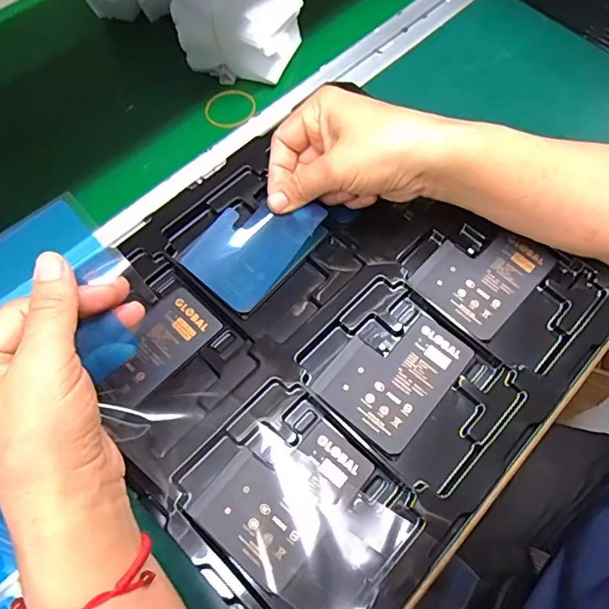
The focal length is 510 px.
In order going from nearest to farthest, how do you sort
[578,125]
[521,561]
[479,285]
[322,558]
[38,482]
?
[38,482], [322,558], [479,285], [521,561], [578,125]

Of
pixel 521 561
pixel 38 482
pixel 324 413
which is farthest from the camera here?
pixel 521 561

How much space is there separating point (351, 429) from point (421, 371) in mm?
59

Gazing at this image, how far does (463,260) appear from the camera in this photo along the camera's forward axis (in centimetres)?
36.0

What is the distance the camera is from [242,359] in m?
0.33

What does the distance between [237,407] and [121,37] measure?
0.41m

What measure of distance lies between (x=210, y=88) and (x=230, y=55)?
35mm

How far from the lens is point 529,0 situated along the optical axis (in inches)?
20.80

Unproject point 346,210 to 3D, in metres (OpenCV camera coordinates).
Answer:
(0.030, -0.067, 0.365)

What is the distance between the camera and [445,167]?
1.030 ft

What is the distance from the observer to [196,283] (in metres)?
0.34

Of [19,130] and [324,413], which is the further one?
[19,130]

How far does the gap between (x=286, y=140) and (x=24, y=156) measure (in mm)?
329

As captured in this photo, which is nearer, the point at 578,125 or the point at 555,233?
the point at 555,233

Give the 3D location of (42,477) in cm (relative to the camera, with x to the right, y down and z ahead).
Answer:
(-10.3, 6.8, 20.0)

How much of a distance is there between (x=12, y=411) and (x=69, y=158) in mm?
410

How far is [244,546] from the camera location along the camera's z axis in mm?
280

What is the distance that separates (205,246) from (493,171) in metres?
0.20

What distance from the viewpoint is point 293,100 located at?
474mm

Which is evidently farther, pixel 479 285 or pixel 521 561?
pixel 521 561

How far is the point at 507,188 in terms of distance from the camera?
32.3cm

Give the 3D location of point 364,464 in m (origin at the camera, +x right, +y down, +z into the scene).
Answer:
(0.035, 0.094, 0.300)

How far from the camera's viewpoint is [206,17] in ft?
1.42
